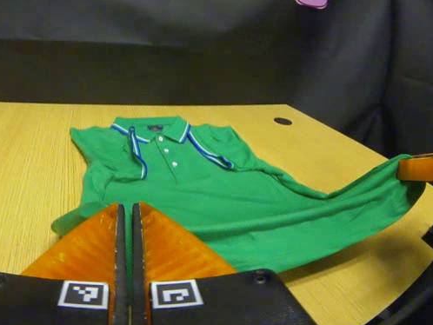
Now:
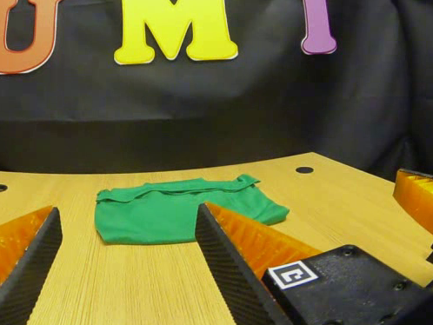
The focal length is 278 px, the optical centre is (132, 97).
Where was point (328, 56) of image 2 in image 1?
[317, 11]
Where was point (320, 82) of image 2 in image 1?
[304, 37]
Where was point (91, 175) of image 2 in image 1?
[54, 105]
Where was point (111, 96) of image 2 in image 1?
[85, 15]
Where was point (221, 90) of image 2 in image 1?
[207, 23]
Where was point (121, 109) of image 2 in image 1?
[94, 33]
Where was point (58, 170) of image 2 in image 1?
[15, 100]
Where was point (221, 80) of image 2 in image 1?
[208, 12]
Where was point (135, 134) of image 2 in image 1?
[106, 61]
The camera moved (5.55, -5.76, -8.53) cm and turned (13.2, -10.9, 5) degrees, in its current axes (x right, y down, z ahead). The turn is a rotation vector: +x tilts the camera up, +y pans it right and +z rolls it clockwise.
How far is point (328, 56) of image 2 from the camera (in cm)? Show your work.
Match in image 1: (317, 11)
Lens distortion: too large to triangulate
Estimated depth: about 67.6 cm
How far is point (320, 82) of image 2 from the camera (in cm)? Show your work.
Match in image 1: (304, 37)
Lens distortion: too large to triangulate
Estimated depth: about 69.4 cm
